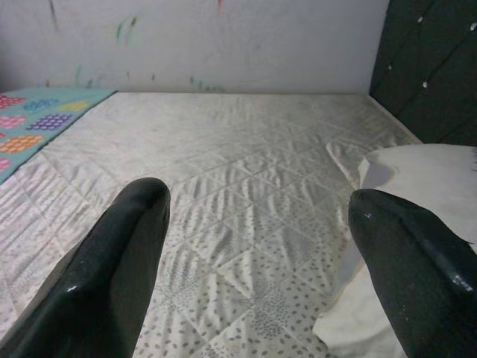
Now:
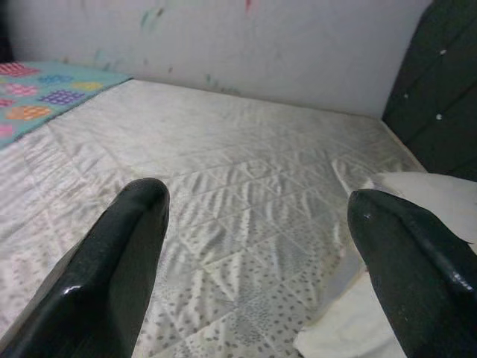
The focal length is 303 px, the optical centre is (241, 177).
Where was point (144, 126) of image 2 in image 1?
[137, 138]
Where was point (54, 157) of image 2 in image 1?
[53, 184]
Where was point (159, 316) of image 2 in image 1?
[181, 324]
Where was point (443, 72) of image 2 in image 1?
[422, 40]
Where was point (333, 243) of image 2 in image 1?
[338, 227]
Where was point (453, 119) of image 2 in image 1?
[439, 86]
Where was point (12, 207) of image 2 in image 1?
[21, 240]
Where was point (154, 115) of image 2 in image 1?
[144, 126]
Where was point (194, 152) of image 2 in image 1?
[189, 157]
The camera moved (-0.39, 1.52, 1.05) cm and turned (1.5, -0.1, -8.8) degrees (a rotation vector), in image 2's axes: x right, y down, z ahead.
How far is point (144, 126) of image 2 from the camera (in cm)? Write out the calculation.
In image 1: (137, 138)
Lens distortion: small
Corrected for the turn = (137, 138) rotated by (-1.5, 0.1, 8.8) degrees = (145, 131)
Shift in y = 131 − 126 = 5 px, too small to triangulate
Depth by eye ≈ 102.4 cm
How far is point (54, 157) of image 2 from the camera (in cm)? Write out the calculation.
In image 1: (53, 184)
Lens distortion: small
Corrected for the turn = (53, 184) rotated by (-1.5, 0.1, 8.8) degrees = (54, 163)
Shift in y = 163 − 157 = 6 px, too small to triangulate
Depth by eye ≈ 78.8 cm
